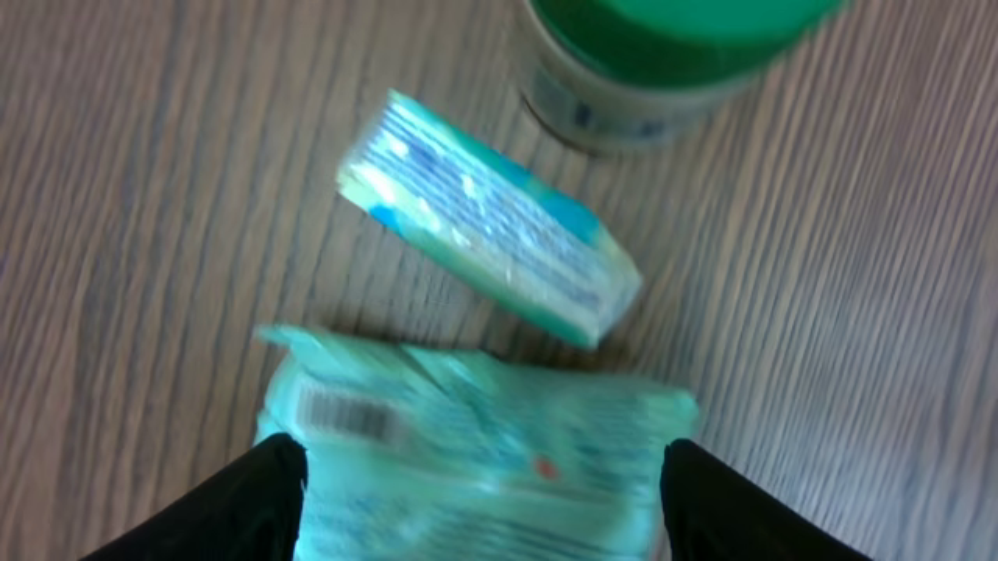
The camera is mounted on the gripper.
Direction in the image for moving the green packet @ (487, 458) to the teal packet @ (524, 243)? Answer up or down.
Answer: Up
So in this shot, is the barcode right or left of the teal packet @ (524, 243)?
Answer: Left
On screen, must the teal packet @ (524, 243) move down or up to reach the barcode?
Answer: Down
